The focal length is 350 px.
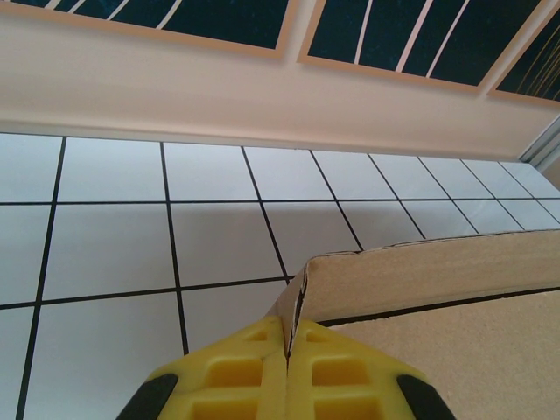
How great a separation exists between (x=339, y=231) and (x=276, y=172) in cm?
10.8

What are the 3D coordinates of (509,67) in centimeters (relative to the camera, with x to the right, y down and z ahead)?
(36.2, -22.6, 53.6)

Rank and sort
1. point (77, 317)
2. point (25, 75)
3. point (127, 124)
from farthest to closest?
point (127, 124)
point (25, 75)
point (77, 317)

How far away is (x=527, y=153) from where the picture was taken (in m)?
0.722

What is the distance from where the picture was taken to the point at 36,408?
8.29 inches

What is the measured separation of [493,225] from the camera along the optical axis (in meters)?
0.492

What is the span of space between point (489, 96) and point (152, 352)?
0.621m

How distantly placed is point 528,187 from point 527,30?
0.262 m

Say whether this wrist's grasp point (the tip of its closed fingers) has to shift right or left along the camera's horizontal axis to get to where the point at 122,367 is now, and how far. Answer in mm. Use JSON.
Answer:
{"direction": "left", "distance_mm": 109}

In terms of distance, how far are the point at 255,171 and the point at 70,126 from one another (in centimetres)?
21.7

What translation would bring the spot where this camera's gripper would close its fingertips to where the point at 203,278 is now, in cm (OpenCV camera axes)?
(-6.7, 2.4, 21.0)

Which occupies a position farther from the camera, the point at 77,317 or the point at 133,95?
the point at 133,95

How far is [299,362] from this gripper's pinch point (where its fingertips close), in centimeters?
2.6

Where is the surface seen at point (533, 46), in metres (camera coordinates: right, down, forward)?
(0.385, -0.249, 0.517)

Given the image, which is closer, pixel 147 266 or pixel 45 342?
pixel 45 342

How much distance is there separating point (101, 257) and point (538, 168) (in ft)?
2.708

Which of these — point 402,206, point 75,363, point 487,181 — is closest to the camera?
point 75,363

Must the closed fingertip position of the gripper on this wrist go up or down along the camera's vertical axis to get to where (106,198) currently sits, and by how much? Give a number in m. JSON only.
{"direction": "up", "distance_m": 0.047}

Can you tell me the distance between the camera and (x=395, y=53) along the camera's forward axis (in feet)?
1.509

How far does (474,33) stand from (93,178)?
1.698 ft

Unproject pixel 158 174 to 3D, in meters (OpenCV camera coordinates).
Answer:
(-0.129, -0.040, 0.373)

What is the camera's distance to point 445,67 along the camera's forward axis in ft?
1.641

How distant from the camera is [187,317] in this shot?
0.276 m

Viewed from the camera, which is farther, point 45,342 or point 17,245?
point 17,245

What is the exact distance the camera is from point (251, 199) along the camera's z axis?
0.388 meters

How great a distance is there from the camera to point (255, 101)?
45.2cm

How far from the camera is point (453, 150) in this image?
0.642m
